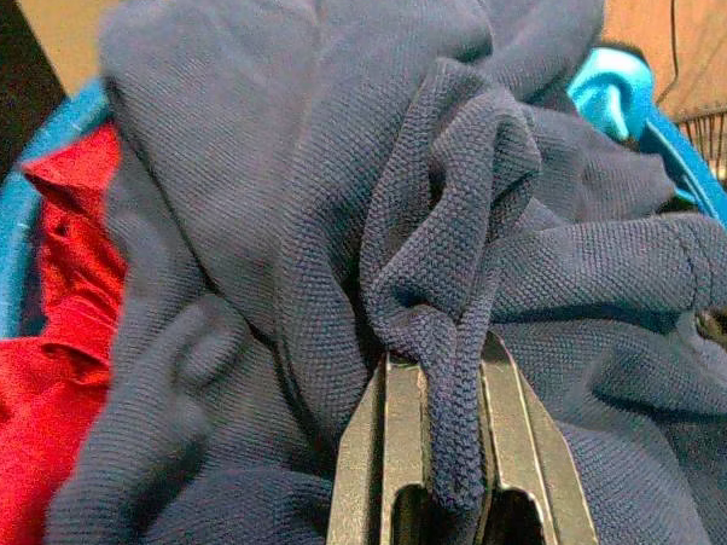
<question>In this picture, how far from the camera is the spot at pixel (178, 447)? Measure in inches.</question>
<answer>3.4 inches</answer>
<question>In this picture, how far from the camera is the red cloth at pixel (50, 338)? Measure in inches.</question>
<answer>4.8 inches</answer>
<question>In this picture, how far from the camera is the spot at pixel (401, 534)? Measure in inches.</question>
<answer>2.4 inches</answer>
